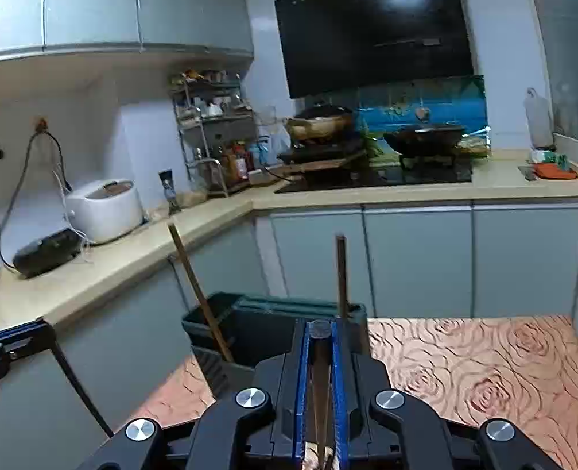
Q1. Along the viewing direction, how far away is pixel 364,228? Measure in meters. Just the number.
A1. 1.180

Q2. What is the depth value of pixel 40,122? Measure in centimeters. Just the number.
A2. 115.9

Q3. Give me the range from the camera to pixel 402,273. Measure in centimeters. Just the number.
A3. 117.0

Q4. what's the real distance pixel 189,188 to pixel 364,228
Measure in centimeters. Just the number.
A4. 84.2

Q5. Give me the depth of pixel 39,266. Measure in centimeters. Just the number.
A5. 96.7

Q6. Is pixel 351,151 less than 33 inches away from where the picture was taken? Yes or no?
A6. no

